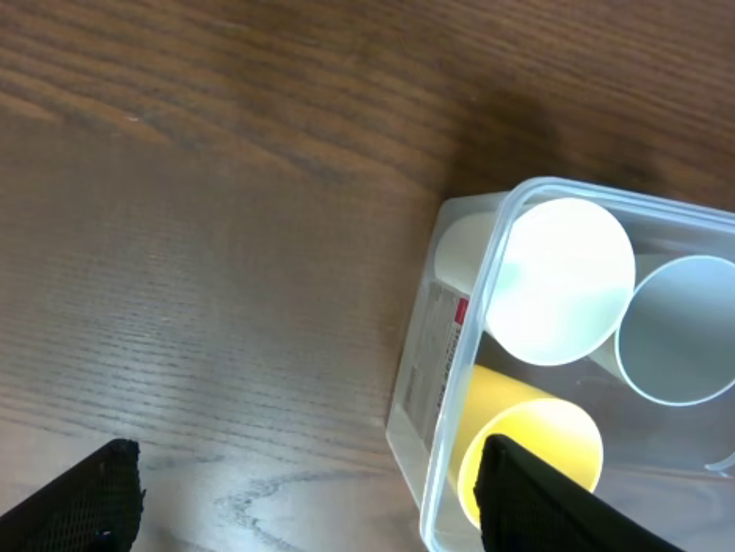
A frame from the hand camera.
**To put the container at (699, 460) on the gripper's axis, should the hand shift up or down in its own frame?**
down

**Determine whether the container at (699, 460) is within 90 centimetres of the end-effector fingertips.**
yes

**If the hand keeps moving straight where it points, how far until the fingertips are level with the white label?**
16.9 centimetres

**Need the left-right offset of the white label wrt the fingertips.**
right: 7.7 centimetres

